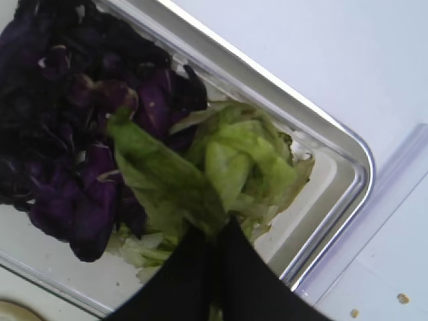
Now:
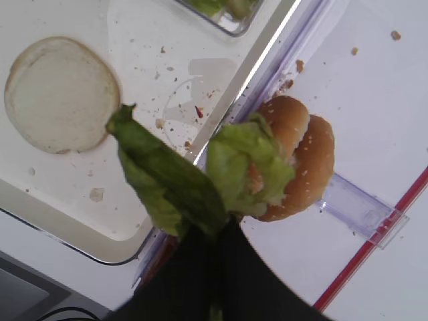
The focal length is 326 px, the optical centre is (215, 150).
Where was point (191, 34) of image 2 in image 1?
hidden
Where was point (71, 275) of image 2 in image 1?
out of view
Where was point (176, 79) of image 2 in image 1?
out of view
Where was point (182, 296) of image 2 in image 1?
on the gripper
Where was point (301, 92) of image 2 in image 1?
out of view
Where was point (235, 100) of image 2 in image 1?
out of view
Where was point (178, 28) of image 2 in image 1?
hidden
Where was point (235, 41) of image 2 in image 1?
hidden
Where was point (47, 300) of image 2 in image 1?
out of view
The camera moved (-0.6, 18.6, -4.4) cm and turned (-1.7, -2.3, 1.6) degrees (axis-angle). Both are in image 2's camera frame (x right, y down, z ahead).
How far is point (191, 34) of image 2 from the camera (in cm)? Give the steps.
In image 1: hidden, so can't triangulate
Estimated depth ≈ 26.8 cm
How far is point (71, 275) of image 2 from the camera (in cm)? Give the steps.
In image 1: out of view, so can't triangulate
Estimated depth ≈ 32.2 cm
